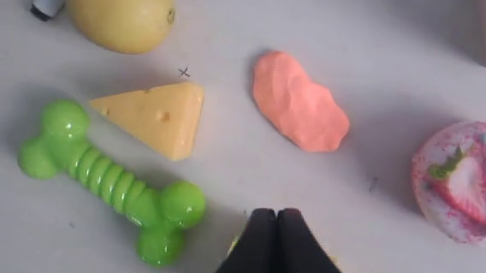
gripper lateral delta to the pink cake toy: Right by 10.6 centimetres.
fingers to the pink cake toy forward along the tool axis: 9.2 centimetres.
